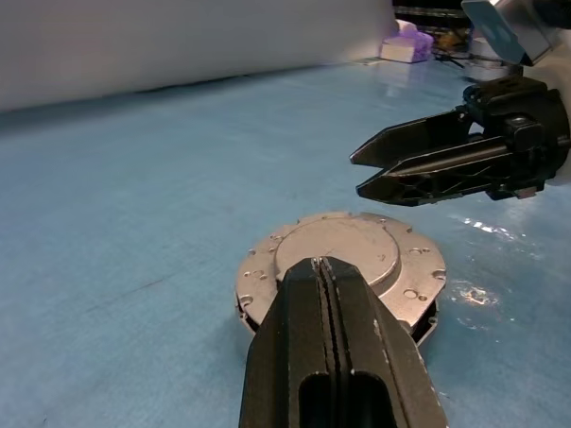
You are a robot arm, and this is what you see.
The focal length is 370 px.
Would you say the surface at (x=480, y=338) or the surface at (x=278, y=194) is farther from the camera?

surface at (x=278, y=194)

